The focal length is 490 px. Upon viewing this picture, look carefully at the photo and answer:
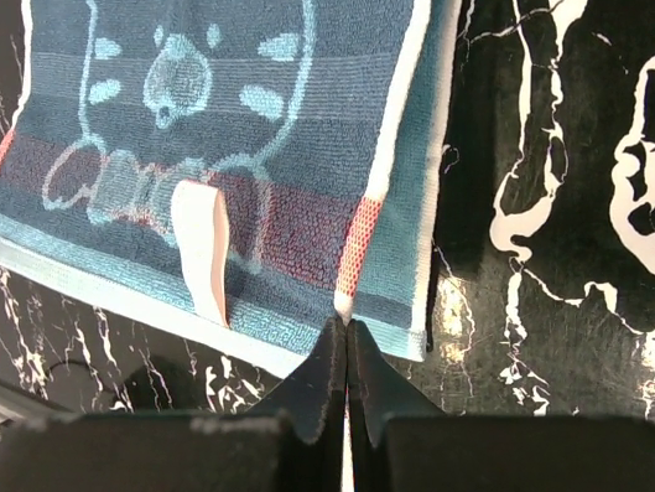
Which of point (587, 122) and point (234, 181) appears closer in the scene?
point (587, 122)

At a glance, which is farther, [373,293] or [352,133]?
[373,293]

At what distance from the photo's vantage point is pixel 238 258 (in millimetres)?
181

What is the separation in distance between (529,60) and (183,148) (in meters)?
0.14

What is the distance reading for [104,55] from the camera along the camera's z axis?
0.839ft

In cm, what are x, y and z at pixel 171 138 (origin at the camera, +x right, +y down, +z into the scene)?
(-7.0, -4.8, 22.3)

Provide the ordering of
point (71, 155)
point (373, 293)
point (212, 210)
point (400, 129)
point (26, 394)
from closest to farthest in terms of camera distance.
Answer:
point (212, 210), point (400, 129), point (373, 293), point (71, 155), point (26, 394)

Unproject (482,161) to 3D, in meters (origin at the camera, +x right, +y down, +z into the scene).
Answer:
(0.055, -0.030, 0.172)

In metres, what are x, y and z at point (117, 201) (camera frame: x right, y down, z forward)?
(-0.098, -0.020, 0.231)

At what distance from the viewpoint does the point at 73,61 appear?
0.879 feet

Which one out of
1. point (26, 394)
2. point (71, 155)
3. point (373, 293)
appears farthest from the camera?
point (26, 394)

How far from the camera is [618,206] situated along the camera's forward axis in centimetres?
15.1

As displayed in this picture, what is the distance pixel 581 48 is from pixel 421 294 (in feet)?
0.33

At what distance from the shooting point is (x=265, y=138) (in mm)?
193

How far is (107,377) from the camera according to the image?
14.51 inches

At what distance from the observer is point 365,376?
0.10 m

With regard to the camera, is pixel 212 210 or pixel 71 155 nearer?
pixel 212 210

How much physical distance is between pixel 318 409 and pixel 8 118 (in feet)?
1.19

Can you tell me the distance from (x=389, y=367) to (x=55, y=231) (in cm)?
21.2

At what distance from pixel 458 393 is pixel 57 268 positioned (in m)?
0.20

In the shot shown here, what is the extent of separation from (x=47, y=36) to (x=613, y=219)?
0.29 meters

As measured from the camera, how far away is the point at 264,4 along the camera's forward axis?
7.75 inches

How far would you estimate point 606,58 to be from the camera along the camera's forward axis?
14.4 centimetres
